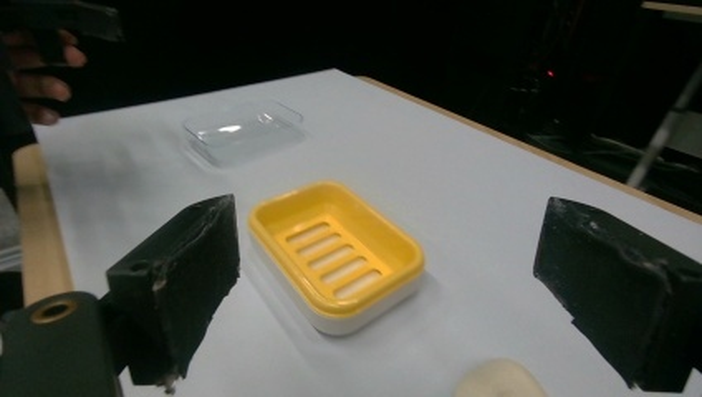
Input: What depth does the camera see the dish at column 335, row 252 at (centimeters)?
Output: 29.5 centimeters
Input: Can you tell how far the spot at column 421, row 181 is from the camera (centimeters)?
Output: 40.9 centimeters
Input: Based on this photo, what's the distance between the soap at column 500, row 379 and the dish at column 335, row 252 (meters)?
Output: 0.147 meters
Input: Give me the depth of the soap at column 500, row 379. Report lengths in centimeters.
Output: 20.2 centimeters
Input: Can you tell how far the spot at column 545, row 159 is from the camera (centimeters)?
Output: 46.3 centimeters
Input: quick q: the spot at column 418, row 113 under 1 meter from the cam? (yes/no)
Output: yes
